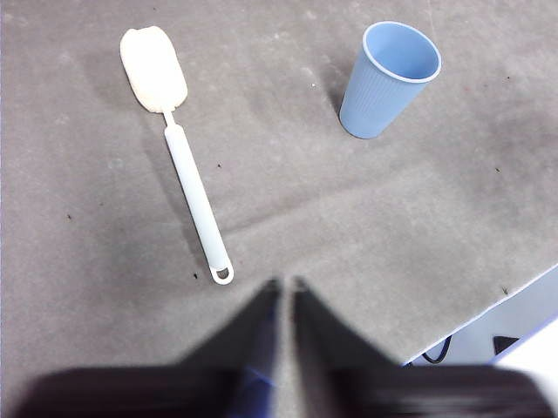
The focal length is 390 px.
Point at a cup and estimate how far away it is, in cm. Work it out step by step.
Location: (398, 61)
Endpoints: (358, 55), (407, 104)
Size in pixels = sqrt((407 - 358)^2 + (104 - 55)^2) = 69 px
Real size ≈ 7.1 cm
Depth = focal length * real size / size in pixels = 390 * 7.1 / 69 = 40.1 cm
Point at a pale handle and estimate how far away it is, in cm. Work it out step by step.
Location: (188, 176)
Endpoints: (172, 125), (226, 283)
Size in pixels = sqrt((226 - 172)^2 + (283 - 125)^2) = 167 px
Real size ≈ 16.5 cm
Depth = focal length * real size / size in pixels = 390 * 16.5 / 167 = 38.5 cm
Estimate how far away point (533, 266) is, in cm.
43.9
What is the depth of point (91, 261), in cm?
34.2
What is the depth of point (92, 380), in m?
0.055
